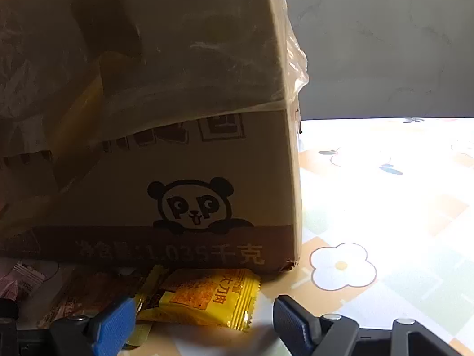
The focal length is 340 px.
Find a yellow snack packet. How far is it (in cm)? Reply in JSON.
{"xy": [188, 296], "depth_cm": 17.4}
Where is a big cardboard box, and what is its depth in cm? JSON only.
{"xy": [104, 83], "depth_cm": 14.0}
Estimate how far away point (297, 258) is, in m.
0.184
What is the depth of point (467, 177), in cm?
21.4
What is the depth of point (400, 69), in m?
1.160
